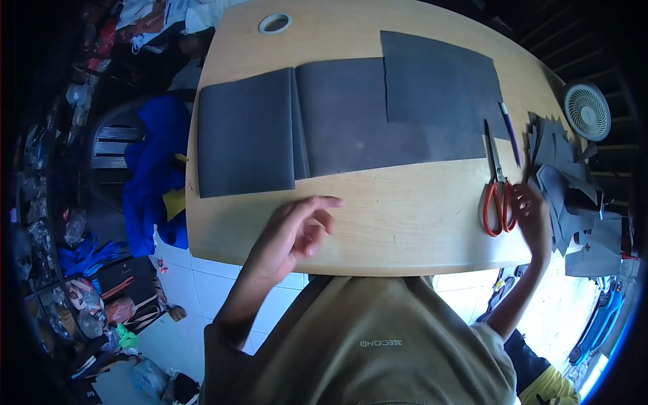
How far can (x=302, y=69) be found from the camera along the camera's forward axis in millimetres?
287

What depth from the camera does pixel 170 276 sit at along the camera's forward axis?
118.6 cm

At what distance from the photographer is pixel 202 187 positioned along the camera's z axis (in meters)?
0.297

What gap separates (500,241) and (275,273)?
1.304ft

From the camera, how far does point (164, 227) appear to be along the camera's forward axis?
604mm

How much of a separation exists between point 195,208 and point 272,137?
0.190m

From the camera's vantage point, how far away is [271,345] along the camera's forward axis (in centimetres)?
20.3

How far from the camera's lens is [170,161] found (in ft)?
2.050

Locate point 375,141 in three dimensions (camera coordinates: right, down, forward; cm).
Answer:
(6.9, -9.9, 29.5)

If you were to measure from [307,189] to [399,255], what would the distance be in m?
0.177

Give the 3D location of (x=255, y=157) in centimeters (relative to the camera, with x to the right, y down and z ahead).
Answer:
(-11.0, -7.6, 29.1)

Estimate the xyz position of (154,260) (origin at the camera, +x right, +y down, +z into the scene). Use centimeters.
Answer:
(-141.2, 42.4, 119.6)

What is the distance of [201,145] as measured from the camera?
28.9 cm

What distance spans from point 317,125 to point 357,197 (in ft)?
0.409

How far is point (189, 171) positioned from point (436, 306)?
48.6 cm

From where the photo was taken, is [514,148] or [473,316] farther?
[473,316]

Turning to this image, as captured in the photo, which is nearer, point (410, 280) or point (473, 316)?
point (410, 280)

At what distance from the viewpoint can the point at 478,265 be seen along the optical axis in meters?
0.307

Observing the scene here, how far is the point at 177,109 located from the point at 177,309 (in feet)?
4.620

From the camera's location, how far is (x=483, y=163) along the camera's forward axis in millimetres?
290
